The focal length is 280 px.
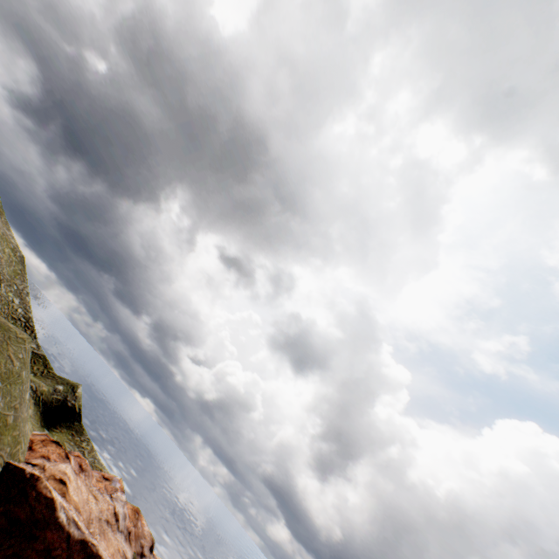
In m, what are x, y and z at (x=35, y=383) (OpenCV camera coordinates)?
(-29.72, 12.71, 34.03)

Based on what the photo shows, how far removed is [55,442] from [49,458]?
7.63 ft

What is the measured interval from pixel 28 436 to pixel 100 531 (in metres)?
10.6

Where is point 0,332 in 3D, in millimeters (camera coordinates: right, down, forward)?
(-21482, 4068, 21516)

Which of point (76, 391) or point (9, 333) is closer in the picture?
point (9, 333)

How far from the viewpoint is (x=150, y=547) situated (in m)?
33.8

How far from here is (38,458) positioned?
2289 cm

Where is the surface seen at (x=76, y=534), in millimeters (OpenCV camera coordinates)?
(-14134, 17721, 19453)

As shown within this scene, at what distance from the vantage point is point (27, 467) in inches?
803

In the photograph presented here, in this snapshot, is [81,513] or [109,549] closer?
[81,513]

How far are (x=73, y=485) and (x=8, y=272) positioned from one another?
39467 mm

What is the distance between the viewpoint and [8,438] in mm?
20047

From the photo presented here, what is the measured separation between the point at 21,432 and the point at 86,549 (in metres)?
9.84

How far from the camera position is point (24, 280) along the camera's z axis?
49094 mm

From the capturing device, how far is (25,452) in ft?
73.8

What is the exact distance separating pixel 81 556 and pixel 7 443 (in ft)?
30.6

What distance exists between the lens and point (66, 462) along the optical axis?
24.4 metres

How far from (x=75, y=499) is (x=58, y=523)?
12.3 ft

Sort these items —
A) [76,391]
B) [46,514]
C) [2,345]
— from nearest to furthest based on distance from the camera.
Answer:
[46,514]
[2,345]
[76,391]

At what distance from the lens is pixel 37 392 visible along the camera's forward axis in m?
33.9

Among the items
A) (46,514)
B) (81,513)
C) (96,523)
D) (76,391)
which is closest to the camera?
(46,514)

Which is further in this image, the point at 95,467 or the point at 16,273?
the point at 16,273

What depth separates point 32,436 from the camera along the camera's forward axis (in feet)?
83.1
